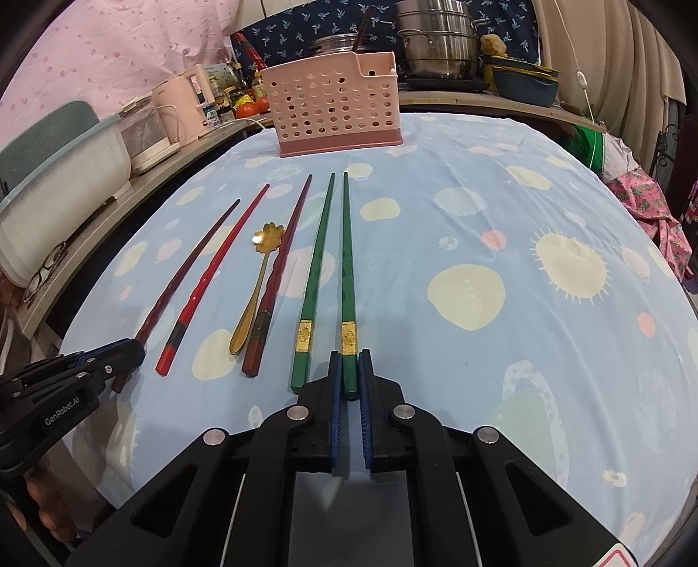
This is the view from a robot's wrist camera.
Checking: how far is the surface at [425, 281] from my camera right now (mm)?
157 mm

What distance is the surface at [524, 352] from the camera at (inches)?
4.5 in

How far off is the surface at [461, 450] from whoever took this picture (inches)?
2.4 in

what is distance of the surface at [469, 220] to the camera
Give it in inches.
7.5 in

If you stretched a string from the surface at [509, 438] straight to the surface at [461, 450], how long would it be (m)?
0.050 m

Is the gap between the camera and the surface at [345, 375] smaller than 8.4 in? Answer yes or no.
Yes

